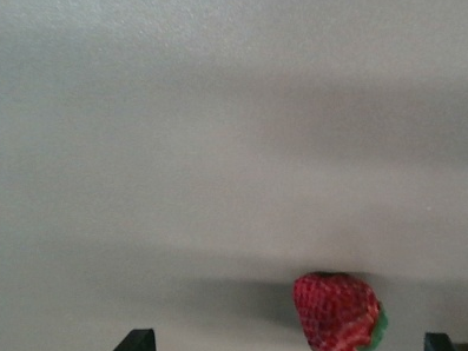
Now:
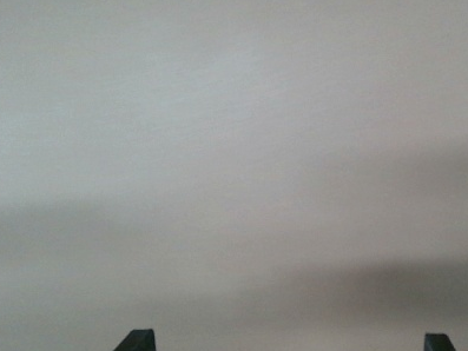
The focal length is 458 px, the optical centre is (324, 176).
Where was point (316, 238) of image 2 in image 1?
out of view
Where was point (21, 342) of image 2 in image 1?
out of view
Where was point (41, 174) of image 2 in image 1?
out of view
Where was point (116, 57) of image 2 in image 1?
out of view
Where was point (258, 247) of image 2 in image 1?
out of view
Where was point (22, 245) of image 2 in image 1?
out of view
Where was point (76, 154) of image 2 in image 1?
out of view
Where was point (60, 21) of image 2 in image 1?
out of view
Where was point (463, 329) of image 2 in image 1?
out of view
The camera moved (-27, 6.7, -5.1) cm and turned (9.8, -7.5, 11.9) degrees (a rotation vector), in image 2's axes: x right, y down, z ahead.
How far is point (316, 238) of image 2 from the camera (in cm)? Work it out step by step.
Same point in image 1: out of view, so can't triangulate
Depth by eye ~ 26.6 cm
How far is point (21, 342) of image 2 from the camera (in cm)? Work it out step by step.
Same point in image 1: out of view, so can't triangulate
Depth by eye ~ 29.6 cm
